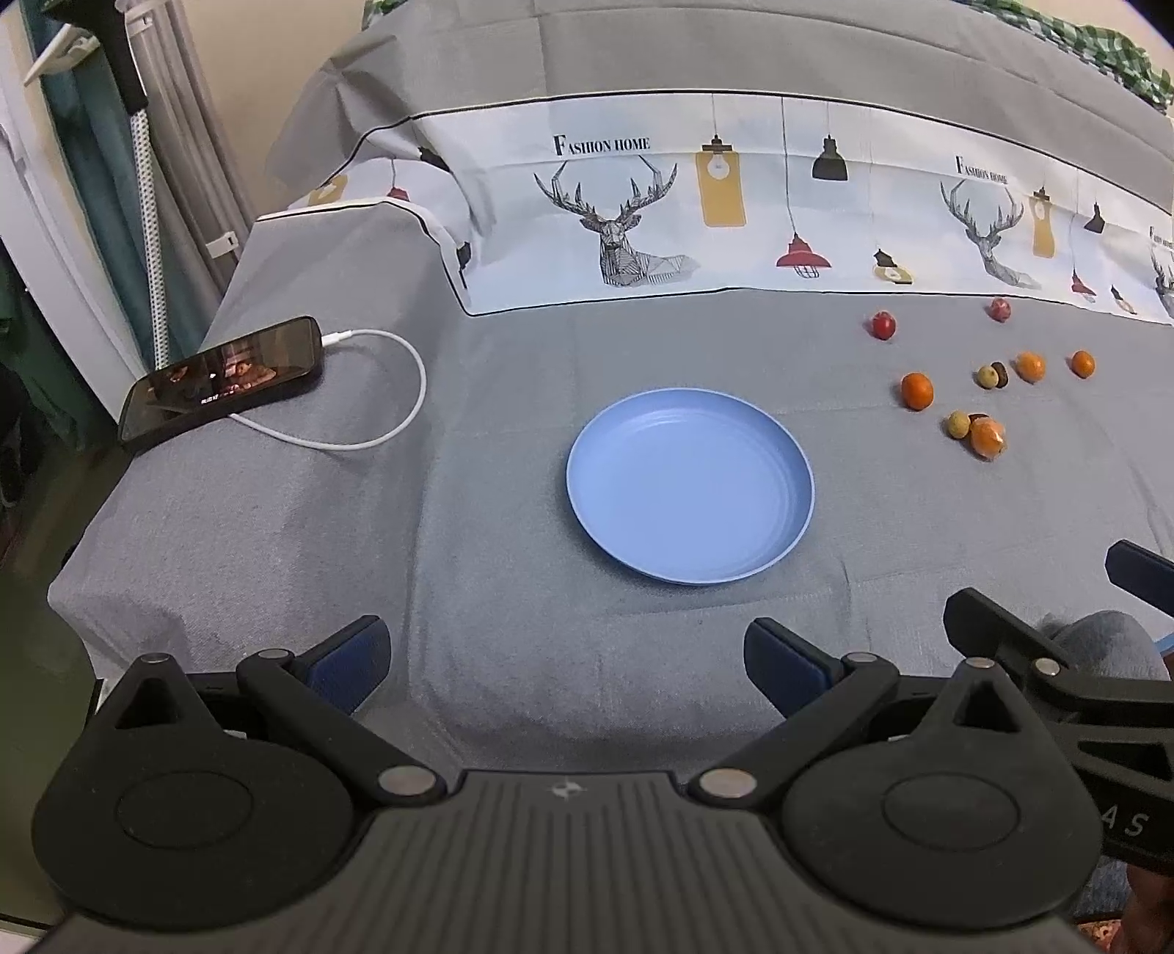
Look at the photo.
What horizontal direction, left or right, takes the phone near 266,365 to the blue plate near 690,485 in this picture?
right
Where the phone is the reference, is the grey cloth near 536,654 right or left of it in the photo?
right
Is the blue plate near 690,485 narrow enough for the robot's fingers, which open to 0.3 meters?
yes
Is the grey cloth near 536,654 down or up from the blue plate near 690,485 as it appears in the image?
down
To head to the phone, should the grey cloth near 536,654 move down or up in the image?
up
